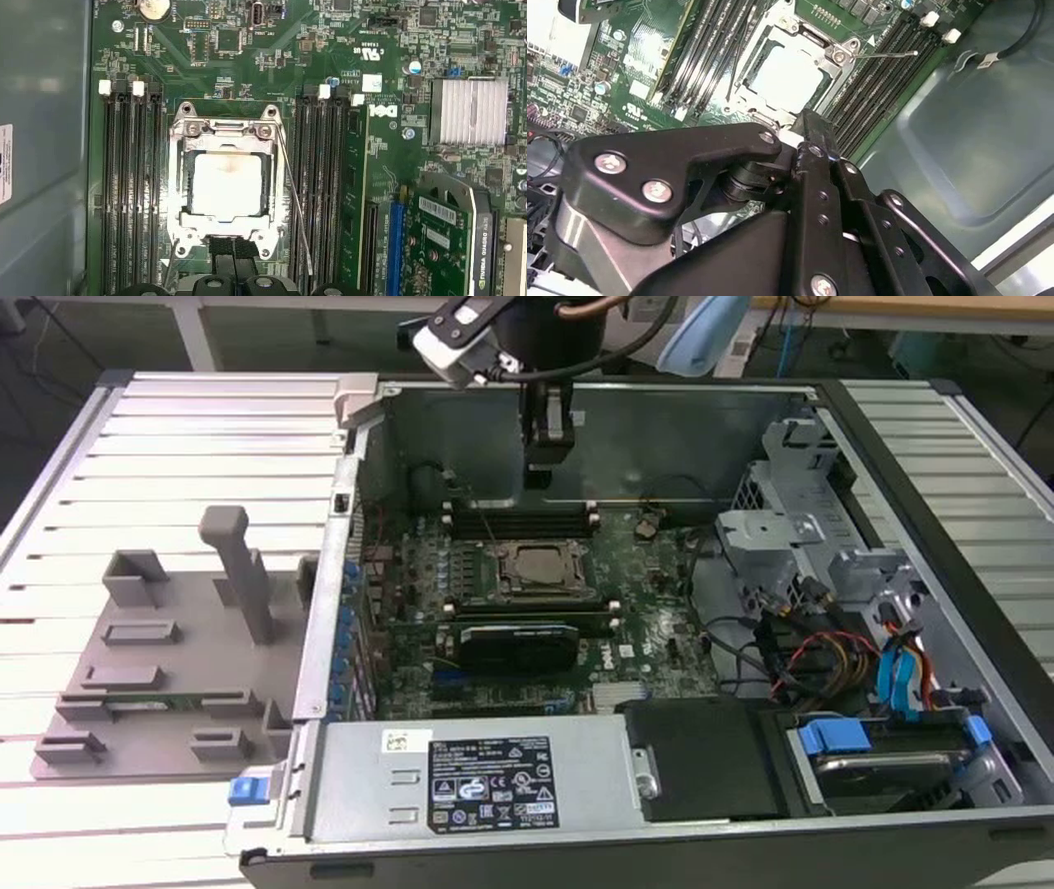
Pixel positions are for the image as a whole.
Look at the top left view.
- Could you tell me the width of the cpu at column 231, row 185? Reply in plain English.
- 0.048 meters wide.
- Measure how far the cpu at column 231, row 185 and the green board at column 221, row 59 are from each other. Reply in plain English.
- Approximately 0.083 meters.
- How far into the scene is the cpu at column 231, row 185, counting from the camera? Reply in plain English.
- About 0.258 meters from the camera.
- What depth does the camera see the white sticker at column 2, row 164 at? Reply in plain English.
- The depth is 0.152 meters.
